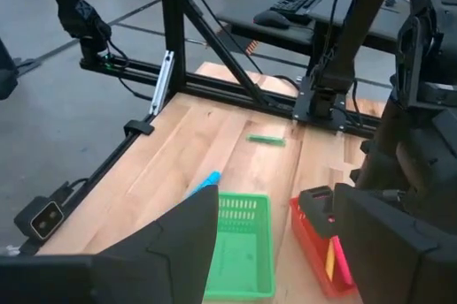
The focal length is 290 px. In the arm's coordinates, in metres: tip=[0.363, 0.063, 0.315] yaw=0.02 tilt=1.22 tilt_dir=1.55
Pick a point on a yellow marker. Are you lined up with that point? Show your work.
Yellow marker: pixel (330, 259)
Spot straight below the gripper: below the image
Gap right in the image ≈ 0.145 m
Gap up in the image ≈ 0.144 m
Image right, in the arm's axes = (cos(yaw), sin(yaw)) = (cos(0.02), sin(0.02)) = (1.000, 0.020)
Image up, in the arm's axes = (-sin(yaw), cos(yaw)) = (-0.020, 1.000)
Move = gap right × image right + gap up × image up = 0.145 × (1.000, 0.020) + 0.144 × (-0.020, 1.000) = (0.142, 0.147) m
New position = tip + move = (0.363, 0.063) + (0.142, 0.147) = (0.505, 0.210) m
Length of the move = √(0.142² + 0.147²) = 0.204 m
Lined up (within 0.02 m)? 0.204 ≥ 0.02, so no
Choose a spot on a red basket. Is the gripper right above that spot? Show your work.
Red basket: pixel (336, 290)
Spot straight below the gripper: below the image
Gap right in the image ≈ 0.150 m
Gap up in the image ≈ 0.105 m
Image right, in the arm's axes = (cos(yaw), sin(yaw)) = (cos(0.02), sin(0.02)) = (1.000, 0.020)
Image up, in the arm's axes = (-sin(yaw), cos(yaw)) = (-0.020, 1.000)
Move = gap right × image right + gap up × image up = 0.150 × (1.000, 0.020) + 0.105 × (-0.020, 1.000) = (0.148, 0.108) m
New position = tip + move = (0.363, 0.063) + (0.148, 0.108) = (0.511, 0.171) m
Length of the move = √(0.148² + 0.108²) = 0.183 m
Lined up (within 0.02 m)? 0.183 ≥ 0.02, so no
